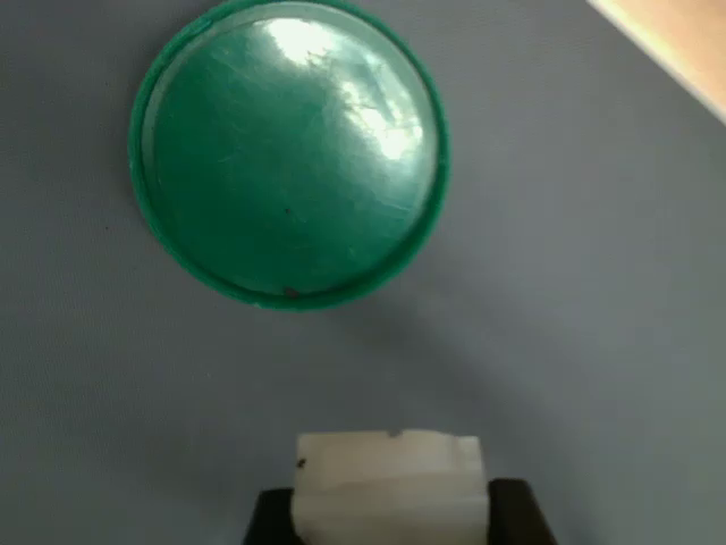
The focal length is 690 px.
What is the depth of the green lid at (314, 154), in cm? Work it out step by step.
Real span ≈ 9.2 cm
Edge pixels: (129, 154), (447, 154)
Apparent span = 447 − 129 = 318 px
Distance from the camera = focal length × real span ÷ apparent span = 690 × 9.2 ÷ 318 = 20.0 cm
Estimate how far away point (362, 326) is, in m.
0.23
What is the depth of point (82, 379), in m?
0.23
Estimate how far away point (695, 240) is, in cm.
22.2
